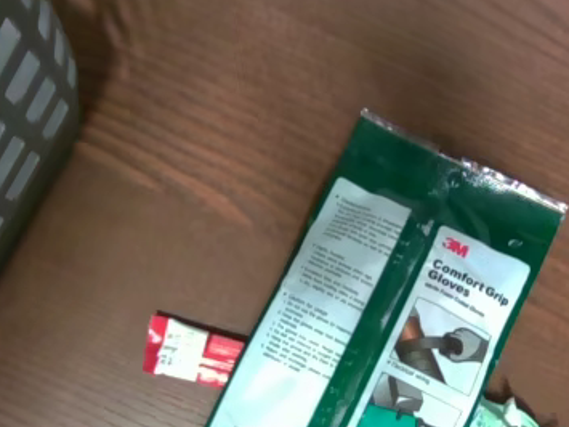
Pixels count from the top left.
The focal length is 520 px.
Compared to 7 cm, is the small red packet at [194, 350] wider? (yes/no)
no

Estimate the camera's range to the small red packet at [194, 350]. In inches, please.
around 12.0 in

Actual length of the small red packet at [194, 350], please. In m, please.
around 0.052 m

